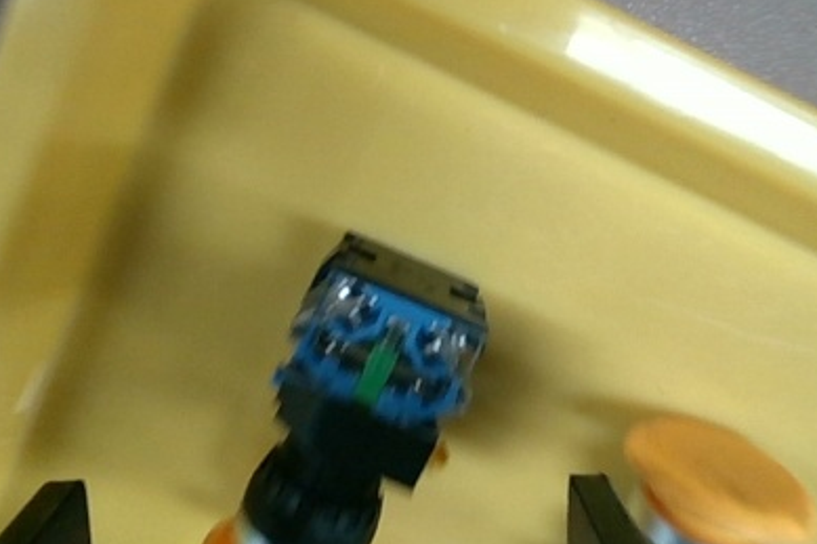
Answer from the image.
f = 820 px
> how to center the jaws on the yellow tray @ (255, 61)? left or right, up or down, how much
1.6 cm to the left, 8.7 cm up
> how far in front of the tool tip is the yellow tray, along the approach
~2.0 cm
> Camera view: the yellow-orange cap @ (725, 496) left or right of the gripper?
right
